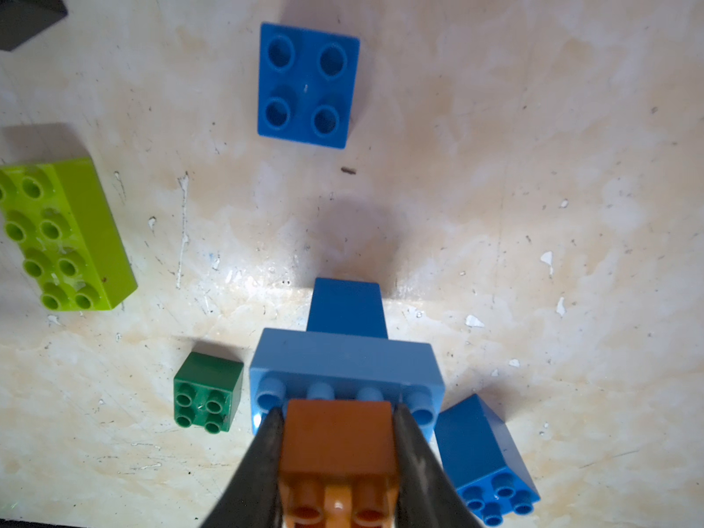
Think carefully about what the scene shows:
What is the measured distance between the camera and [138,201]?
0.432 feet

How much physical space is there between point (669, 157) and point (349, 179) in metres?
0.127

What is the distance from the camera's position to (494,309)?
15.4 cm

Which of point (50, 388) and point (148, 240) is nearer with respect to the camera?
point (148, 240)

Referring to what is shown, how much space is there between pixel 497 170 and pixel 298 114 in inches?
3.28

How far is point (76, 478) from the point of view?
0.226 m

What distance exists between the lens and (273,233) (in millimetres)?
138

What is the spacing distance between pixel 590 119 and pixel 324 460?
14.5 cm

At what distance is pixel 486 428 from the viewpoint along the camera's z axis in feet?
0.530

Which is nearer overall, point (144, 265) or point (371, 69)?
point (371, 69)

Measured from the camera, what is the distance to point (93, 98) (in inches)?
4.47

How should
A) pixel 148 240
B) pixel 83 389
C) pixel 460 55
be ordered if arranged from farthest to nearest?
pixel 83 389 → pixel 148 240 → pixel 460 55

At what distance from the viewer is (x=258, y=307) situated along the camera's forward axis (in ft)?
0.509

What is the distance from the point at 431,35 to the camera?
106 mm

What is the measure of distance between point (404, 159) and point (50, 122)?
152mm

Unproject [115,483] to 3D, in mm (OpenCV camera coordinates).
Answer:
(-186, 161, 227)

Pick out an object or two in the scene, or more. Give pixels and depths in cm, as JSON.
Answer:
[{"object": "light blue brick", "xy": [343, 361], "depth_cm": 10.3}, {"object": "square orange-brown brick", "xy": [337, 445], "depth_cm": 7.9}, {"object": "square blue base brick", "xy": [347, 309], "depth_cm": 13.1}]

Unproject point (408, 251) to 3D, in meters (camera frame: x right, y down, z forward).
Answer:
(0.026, -0.006, 0.141)
